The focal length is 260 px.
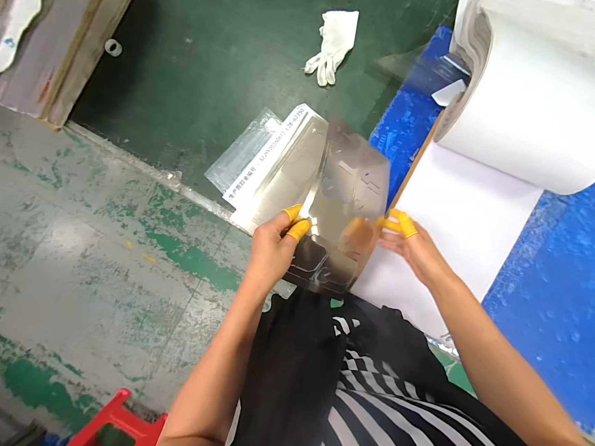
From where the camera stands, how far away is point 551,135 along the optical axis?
46.2cm

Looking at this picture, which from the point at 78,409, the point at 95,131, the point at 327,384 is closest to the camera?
the point at 327,384

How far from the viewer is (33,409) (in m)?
1.508

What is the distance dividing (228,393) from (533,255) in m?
0.667

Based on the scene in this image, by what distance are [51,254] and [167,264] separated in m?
0.732

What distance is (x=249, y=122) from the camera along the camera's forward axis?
2.042 ft

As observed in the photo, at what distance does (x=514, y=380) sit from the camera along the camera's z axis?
1.051ft

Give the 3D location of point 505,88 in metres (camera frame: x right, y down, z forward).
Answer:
(0.411, -0.266, 0.506)

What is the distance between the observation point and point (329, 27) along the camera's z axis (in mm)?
591

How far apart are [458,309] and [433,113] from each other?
1.433ft

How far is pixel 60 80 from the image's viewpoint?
59.5cm

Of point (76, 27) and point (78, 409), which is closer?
point (76, 27)

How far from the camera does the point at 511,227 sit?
54.8cm

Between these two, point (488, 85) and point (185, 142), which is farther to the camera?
point (185, 142)

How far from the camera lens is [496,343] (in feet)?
1.125

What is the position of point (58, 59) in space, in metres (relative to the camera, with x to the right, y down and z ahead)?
(-0.528, -0.360, 0.565)

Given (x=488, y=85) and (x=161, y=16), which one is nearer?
(x=488, y=85)

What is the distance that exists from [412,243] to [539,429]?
0.251 meters

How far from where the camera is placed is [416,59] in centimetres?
58.3

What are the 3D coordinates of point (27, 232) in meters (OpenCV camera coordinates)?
(-1.716, 0.062, 1.628)

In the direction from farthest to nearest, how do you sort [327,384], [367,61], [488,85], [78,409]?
[78,409], [367,61], [488,85], [327,384]

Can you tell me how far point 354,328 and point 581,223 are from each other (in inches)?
22.30

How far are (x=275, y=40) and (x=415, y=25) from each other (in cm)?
32.5
